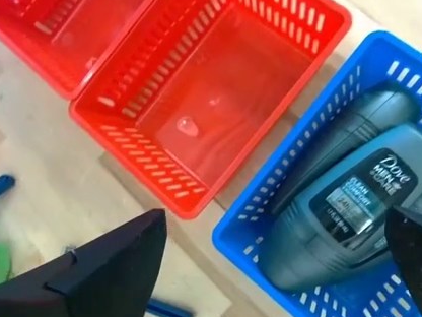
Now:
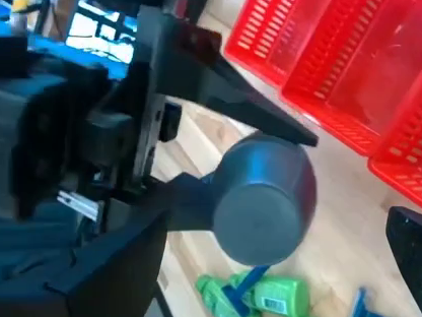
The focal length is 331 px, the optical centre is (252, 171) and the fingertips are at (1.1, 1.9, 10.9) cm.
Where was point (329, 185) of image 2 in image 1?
[49, 136]
